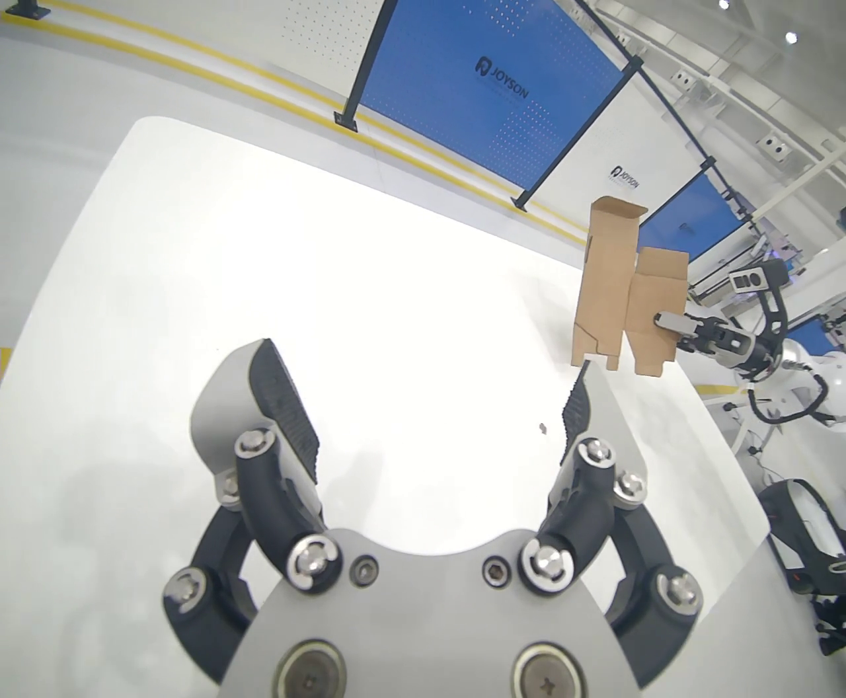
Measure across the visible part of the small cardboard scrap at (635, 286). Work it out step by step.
Real size ≈ 14.6 cm
Edge pixels: (582, 279), (686, 294)
Apparent size = √((686 - 582)² + (294 - 279)²) = 105 px
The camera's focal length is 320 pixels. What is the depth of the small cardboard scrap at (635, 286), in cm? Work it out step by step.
Depth = focal length · real size / apparent size = 320 · 14.6 / 105 = 44.5 cm
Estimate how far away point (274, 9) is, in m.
1.311
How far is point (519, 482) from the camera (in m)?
0.292
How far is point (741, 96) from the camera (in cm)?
389.3
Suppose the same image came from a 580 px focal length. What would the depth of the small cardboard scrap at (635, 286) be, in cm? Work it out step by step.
Depth = focal length · real size / apparent size = 580 · 14.6 / 105 = 80.6 cm
